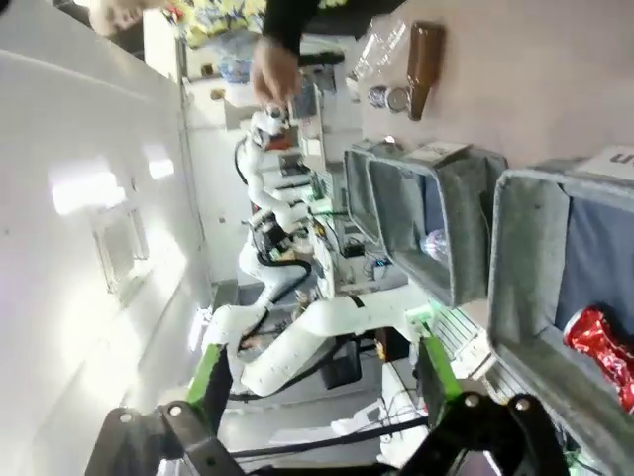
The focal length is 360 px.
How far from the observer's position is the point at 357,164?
40.18 inches

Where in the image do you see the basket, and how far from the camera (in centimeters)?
(525, 258), 37.3 centimeters

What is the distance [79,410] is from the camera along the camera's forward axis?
181.2 centimetres

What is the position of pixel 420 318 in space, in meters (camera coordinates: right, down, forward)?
(0.303, 0.216, 1.007)

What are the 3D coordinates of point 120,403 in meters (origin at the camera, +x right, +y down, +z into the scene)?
(-1.543, 1.235, 2.320)

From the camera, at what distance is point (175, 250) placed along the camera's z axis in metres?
4.21

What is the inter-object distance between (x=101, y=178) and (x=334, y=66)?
2758 millimetres

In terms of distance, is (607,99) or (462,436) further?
(607,99)

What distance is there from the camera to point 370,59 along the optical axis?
2.723 feet

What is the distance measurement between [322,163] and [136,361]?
89.98 inches

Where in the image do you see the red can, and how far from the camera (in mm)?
(599,348), 252 mm

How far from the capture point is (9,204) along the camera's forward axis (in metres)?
1.48

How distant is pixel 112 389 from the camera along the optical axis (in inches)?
89.58

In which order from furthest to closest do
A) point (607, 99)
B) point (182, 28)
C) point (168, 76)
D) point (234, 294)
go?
point (234, 294) → point (168, 76) → point (182, 28) → point (607, 99)

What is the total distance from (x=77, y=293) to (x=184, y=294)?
7.223 feet

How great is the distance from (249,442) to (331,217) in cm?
217.6

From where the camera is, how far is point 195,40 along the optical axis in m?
0.96

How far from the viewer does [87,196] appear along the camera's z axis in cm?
237.1

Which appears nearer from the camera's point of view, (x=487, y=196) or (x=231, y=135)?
(x=487, y=196)
